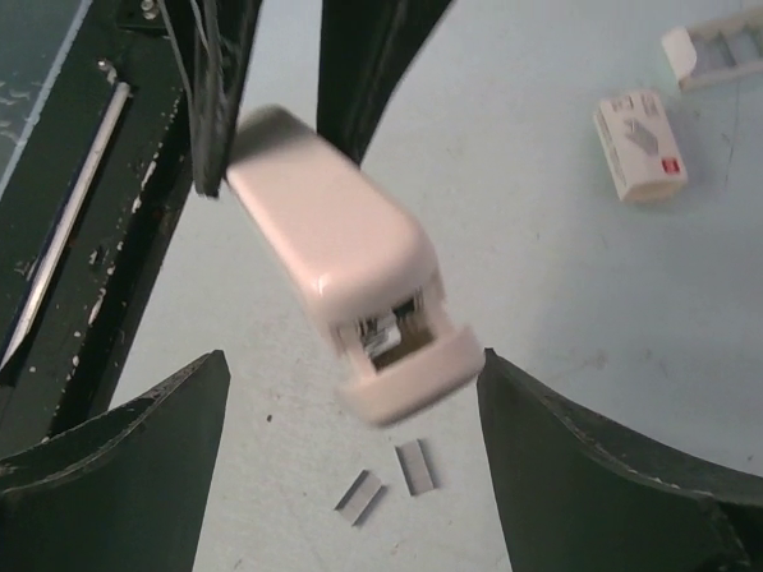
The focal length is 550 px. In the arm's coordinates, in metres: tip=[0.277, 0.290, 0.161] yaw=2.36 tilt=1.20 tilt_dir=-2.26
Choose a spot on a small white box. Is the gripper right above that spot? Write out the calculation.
Small white box: pixel (647, 165)
Spot straight below the gripper: (419, 420)
Offset right in the picture ≈ 0.121 m
Offset up in the picture ≈ 0.118 m
Picture right, in the arm's axes = (cos(yaw), sin(yaw)) = (cos(2.36), sin(2.36)) = (-0.710, 0.704)
Picture up, in the arm's axes = (-sin(yaw), cos(yaw)) = (-0.704, -0.710)
Move = offset right · picture right + offset up · picture up = 0.121 · (-0.710, 0.704) + 0.118 · (-0.704, -0.710) = (-0.169, 0.001) m
Goal = tip + move = (0.277, 0.290) + (-0.169, 0.001) = (0.108, 0.291) m
Distance to move = √((-0.169)² + 0.001²) = 0.169 m
Lined up (within 0.02 m)? 0.169 ≥ 0.02, so no
